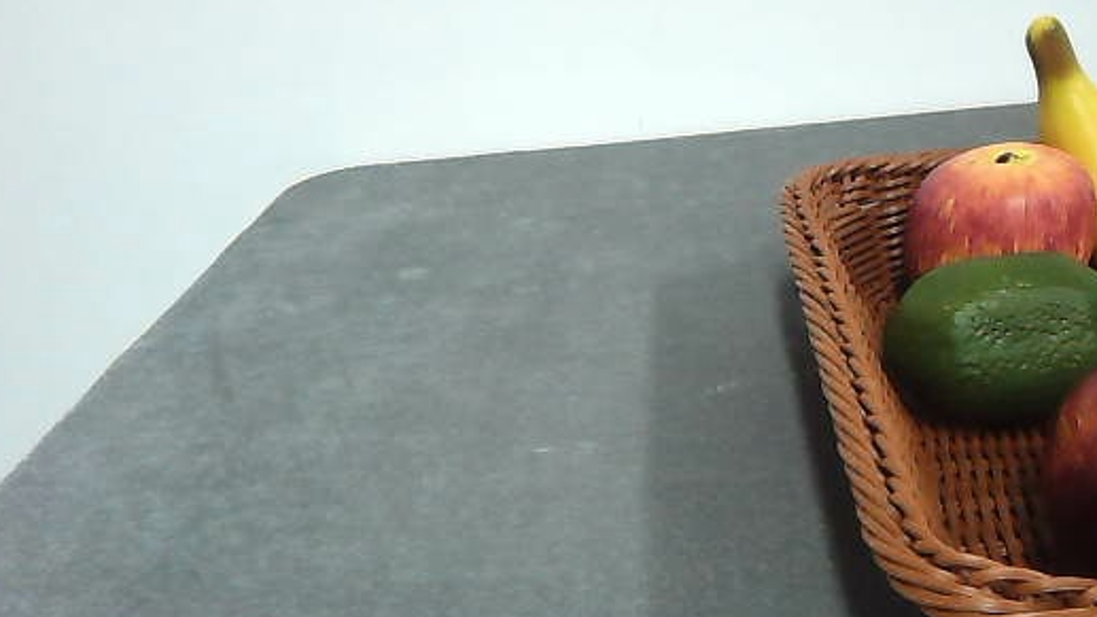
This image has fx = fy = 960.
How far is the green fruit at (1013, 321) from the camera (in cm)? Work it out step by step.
Real span ≈ 5.6 cm
Edges: (1013, 255), (1013, 422)
Apparent span = 422 − 255 = 167 px
Depth = focal length × real span / apparent span = 960 × 5.6 / 167 = 32.2 cm
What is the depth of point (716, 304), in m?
0.463
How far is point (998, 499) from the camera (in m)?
0.303
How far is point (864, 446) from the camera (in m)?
0.251
